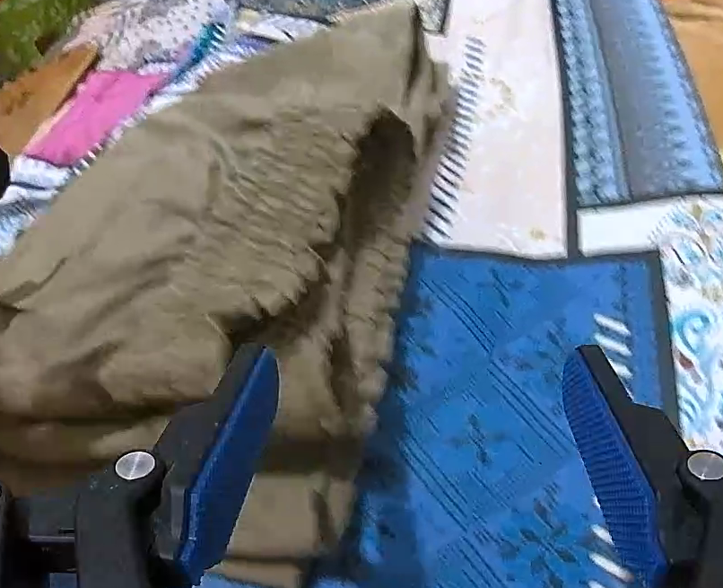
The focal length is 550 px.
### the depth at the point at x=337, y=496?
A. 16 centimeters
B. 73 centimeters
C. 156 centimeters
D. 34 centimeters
A. 16 centimeters

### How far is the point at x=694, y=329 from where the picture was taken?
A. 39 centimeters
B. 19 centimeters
B. 19 centimeters

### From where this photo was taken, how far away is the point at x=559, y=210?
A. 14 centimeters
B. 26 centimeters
B. 26 centimeters

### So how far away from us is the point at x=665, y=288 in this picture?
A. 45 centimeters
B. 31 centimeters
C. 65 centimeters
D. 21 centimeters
D. 21 centimeters

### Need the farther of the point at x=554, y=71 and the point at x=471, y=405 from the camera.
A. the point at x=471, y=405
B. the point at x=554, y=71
B. the point at x=554, y=71

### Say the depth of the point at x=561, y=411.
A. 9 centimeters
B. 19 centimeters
B. 19 centimeters

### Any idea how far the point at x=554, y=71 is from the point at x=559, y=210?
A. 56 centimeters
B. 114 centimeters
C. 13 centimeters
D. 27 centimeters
C. 13 centimeters

